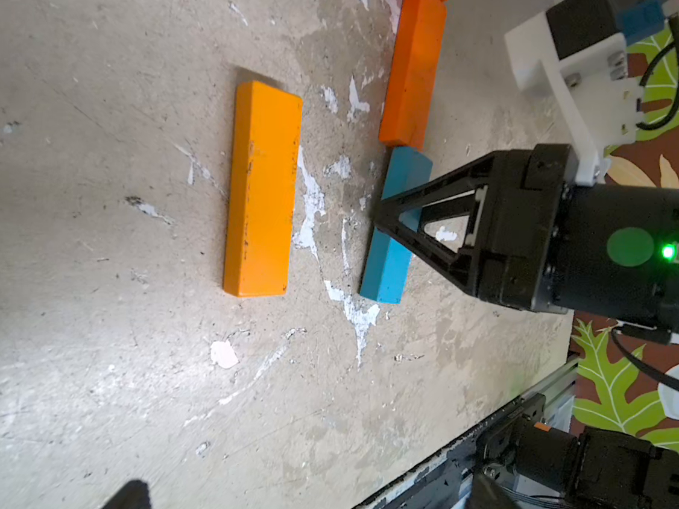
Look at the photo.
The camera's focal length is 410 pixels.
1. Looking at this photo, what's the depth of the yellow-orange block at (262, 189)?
180 millimetres.
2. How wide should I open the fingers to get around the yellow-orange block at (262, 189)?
31 millimetres.
